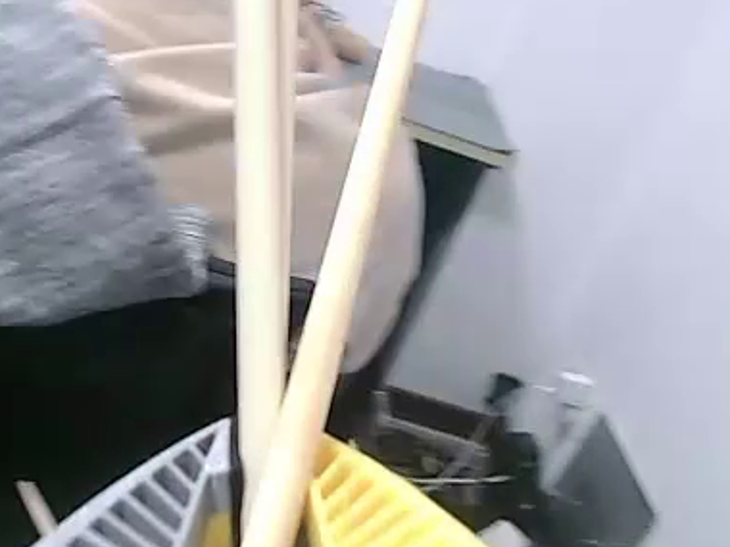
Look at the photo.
more remote of the spot at pixel column 667, row 375 and the spot at pixel column 644, row 121 - the spot at pixel column 644, row 121
distance camera to the spot at pixel column 160, row 12 - 0.49 m
lens-to-spot at pixel column 496, row 125 distance - 1.35 m
point-to-point distance the spot at pixel column 496, row 125–the spot at pixel column 667, row 375 - 0.45 m
nearest to cam (the spot at pixel column 502, row 237|the spot at pixel column 707, row 271) - the spot at pixel column 707, row 271
the spot at pixel column 611, row 139 depth value - 1.37 m
